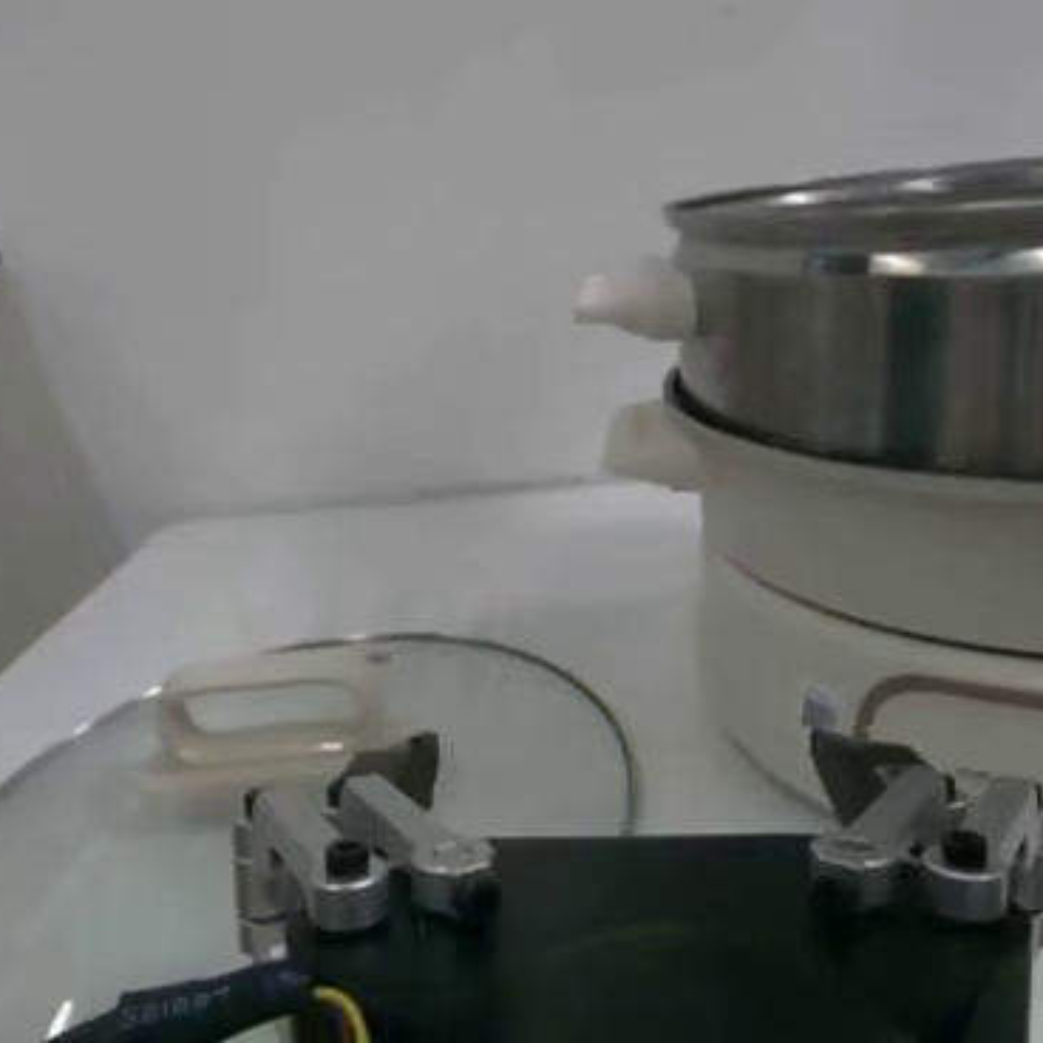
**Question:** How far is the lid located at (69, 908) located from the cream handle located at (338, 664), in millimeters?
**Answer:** 131 mm

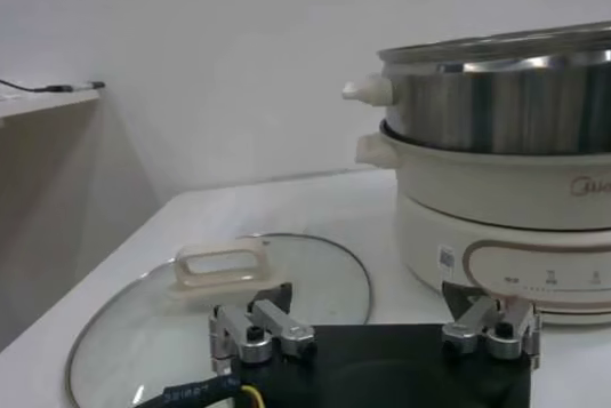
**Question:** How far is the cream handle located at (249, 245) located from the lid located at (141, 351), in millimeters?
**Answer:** 131 mm

